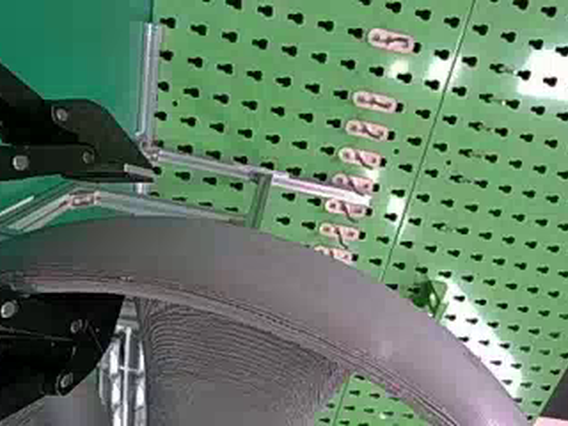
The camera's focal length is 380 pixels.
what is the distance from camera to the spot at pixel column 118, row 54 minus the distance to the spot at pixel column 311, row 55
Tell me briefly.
Depth difference is -0.087 m.
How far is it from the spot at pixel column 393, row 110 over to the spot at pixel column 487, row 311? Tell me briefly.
About 0.486 m.
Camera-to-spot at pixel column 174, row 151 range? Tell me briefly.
Roughly 0.686 m.
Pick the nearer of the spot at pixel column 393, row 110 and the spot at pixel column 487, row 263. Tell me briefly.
That would be the spot at pixel column 393, row 110.
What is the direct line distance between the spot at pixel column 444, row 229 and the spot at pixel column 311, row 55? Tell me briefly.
Roughly 0.413 m in a straight line.
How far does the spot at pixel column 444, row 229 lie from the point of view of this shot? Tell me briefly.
0.737 m or so.
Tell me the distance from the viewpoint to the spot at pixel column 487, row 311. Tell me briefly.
Approximately 0.801 m.
